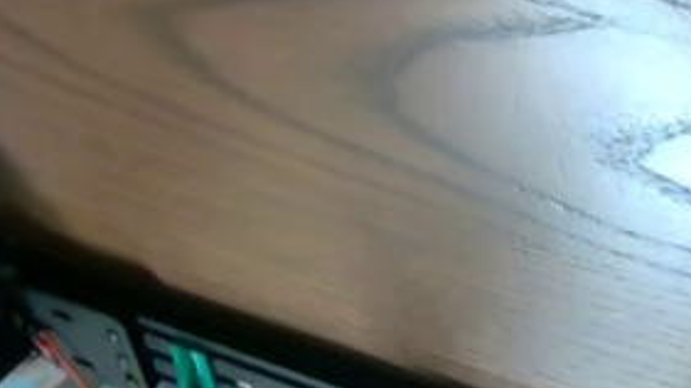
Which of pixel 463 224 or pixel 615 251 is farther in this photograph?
pixel 463 224

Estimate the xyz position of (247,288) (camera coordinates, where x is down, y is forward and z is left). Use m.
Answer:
(0.049, 0.424, 0.048)

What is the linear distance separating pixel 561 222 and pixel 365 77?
9.1 cm

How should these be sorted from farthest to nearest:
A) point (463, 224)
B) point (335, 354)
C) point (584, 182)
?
point (335, 354), point (463, 224), point (584, 182)

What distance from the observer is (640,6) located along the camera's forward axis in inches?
9.09

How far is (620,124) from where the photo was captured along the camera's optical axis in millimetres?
257

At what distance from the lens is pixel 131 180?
0.419 m

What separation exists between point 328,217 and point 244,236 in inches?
2.20

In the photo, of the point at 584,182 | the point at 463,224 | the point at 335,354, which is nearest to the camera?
the point at 584,182

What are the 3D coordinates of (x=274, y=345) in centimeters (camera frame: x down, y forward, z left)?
(8.0, 42.9, 3.5)

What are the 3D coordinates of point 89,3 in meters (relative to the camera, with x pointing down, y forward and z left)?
(-0.077, 0.358, 0.102)

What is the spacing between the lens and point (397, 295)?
1.203ft

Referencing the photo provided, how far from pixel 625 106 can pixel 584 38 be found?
27 mm

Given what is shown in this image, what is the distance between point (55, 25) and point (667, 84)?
0.869ft

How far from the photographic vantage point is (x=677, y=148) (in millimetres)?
250

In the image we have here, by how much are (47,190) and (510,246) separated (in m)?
0.267

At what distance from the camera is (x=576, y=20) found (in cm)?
24.5

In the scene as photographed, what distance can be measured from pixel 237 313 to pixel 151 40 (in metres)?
0.157

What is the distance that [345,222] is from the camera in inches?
13.99

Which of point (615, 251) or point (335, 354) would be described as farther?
point (335, 354)

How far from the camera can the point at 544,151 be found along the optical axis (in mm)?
278

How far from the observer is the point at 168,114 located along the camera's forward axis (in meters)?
0.373
